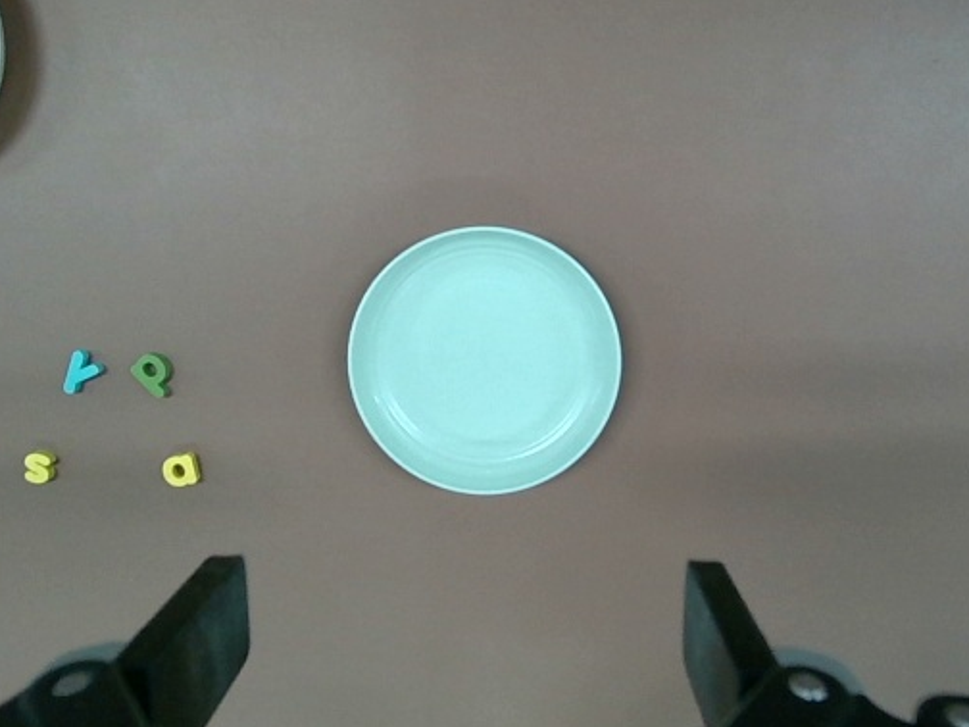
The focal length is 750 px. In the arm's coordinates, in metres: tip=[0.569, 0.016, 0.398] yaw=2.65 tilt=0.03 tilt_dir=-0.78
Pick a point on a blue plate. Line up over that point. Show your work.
Blue plate: pixel (485, 337)
Where the gripper would land: (517, 329)
Offset right in the image ≈ -0.024 m
Offset up in the image ≈ -0.005 m
Image right, in the arm's axes = (cos(yaw), sin(yaw)) = (cos(2.65), sin(2.65)) = (-0.882, 0.472)
Image up, in the arm's axes = (-sin(yaw), cos(yaw)) = (-0.472, -0.882)
Move = offset right · image right + offset up · image up = -0.024 · (-0.882, 0.472) + (-0.005) · (-0.472, -0.882) = (0.024, -0.007) m
Target = tip + move = (0.569, 0.016) + (0.024, -0.007) = (0.593, 0.009) m
Distance to move = √(0.024² + (-0.007)²) = 0.025 m
Already lined up (within 0.02 m)? 0.025 ≥ 0.02, so no
